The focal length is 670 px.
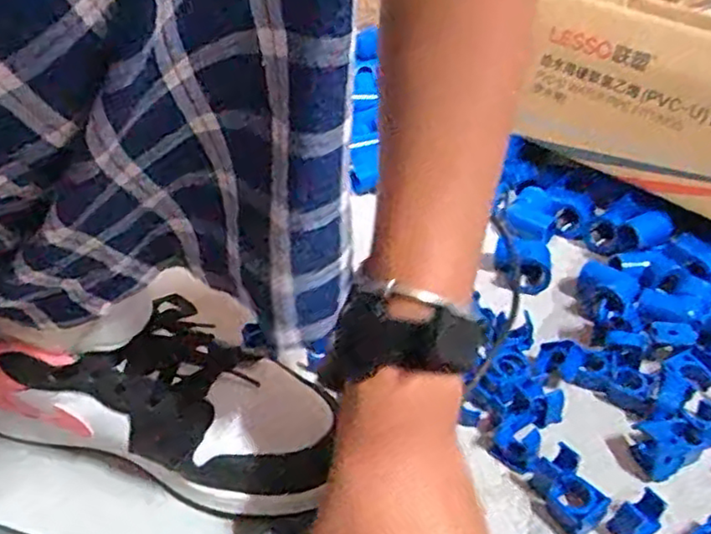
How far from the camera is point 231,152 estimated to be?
244 millimetres

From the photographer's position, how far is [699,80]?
505mm

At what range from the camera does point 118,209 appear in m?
0.248

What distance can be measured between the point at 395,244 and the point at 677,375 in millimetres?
266

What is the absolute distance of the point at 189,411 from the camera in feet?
1.177

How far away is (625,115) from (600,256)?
0.114 m

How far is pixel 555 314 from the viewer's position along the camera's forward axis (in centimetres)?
52.4

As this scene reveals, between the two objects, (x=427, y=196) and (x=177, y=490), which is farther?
(x=177, y=490)

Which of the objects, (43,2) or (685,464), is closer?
(43,2)

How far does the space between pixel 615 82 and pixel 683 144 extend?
0.072m

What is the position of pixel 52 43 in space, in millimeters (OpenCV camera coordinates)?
(-73, -53, 162)

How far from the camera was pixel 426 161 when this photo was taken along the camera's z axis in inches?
10.90

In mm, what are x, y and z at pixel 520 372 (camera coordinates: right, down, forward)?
(111, 71, 448)

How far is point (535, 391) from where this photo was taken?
0.432 m

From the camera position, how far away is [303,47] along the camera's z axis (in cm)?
20.0

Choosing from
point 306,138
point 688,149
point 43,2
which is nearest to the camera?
point 43,2

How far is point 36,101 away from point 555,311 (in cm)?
43.2

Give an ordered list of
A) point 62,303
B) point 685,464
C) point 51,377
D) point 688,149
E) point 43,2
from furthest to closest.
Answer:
point 688,149 > point 685,464 > point 51,377 > point 62,303 > point 43,2

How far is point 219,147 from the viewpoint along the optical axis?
0.794ft

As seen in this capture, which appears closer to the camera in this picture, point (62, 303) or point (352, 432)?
point (352, 432)

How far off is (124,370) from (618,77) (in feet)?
1.415

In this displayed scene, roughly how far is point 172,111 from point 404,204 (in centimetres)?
11.0

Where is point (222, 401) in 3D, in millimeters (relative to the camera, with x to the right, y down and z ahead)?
(-74, 75, 370)
